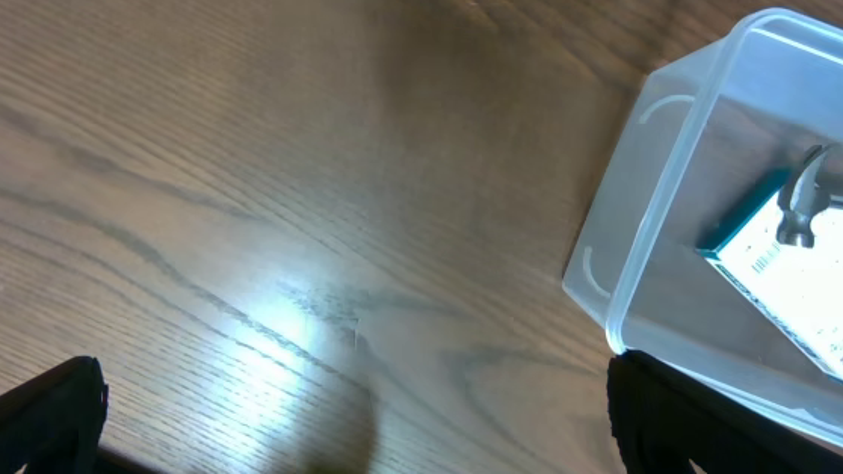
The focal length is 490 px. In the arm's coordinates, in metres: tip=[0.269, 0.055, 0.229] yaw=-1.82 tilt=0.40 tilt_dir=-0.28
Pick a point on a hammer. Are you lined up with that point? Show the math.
Hammer: at (807, 200)
Where the gripper would land: (366, 233)
Error right in the picture: about 0.272 m
Error up in the picture: about 0.026 m
Picture right, in the arm's axes = (cos(yaw), sin(yaw)) = (cos(-1.82), sin(-1.82)) = (-0.247, -0.969)
Picture up, in the arm's axes = (-sin(yaw), cos(yaw)) = (0.969, -0.247)
Move = error right * picture right + error up * picture up = 0.272 * (-0.247, -0.969) + 0.026 * (0.969, -0.247) = (-0.042, -0.270) m
New position = tip + move = (0.269, 0.055) + (-0.042, -0.270) = (0.227, -0.215) m
Length of the move = sqrt((-0.042)^2 + (-0.270)^2) = 0.273 m
Lined up (within 0.02 m)? 0.273 >= 0.02, so no
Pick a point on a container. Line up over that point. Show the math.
Container: at (742, 103)
Where the gripper would land: (366, 233)
Error right in the picture: about 0.252 m
Error up in the picture: about 0.090 m
Picture right, in the arm's axes = (cos(yaw), sin(yaw)) = (cos(-1.82), sin(-1.82)) = (-0.247, -0.969)
Picture up, in the arm's axes = (-sin(yaw), cos(yaw)) = (0.969, -0.247)
Move = error right * picture right + error up * picture up = 0.252 * (-0.247, -0.969) + 0.090 * (0.969, -0.247) = (0.025, -0.266) m
New position = tip + move = (0.269, 0.055) + (0.025, -0.266) = (0.294, -0.211) m
Length of the move = sqrt(0.025^2 + (-0.266)^2) = 0.267 m
Lined up before moving (within 0.02 m)? 0.267 >= 0.02, so no
